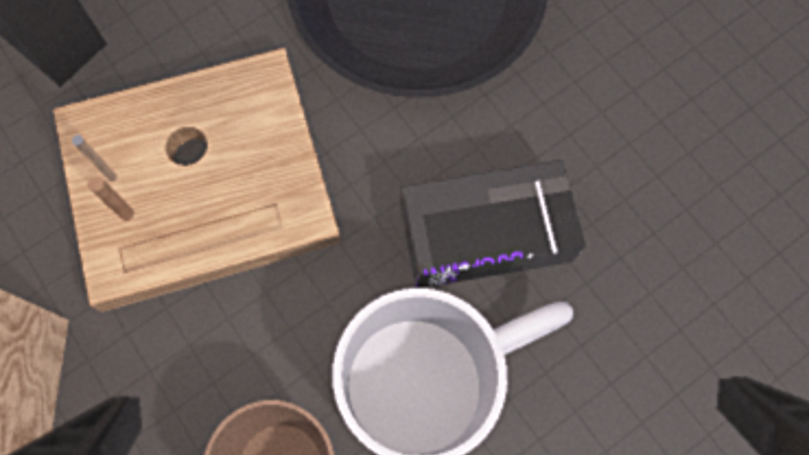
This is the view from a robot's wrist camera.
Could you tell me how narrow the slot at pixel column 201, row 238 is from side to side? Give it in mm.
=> ~14mm
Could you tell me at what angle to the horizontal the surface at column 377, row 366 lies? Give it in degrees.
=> ~0°
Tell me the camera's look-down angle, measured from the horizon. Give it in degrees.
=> ~74°
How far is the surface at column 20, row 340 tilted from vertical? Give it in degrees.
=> ~0°
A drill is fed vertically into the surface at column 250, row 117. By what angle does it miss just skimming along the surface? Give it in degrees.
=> ~90°
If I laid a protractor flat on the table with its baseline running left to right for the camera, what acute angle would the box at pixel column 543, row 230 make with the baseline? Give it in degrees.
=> ~11°
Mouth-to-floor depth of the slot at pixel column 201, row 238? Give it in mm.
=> ~4mm
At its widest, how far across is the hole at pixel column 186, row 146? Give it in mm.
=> ~22mm
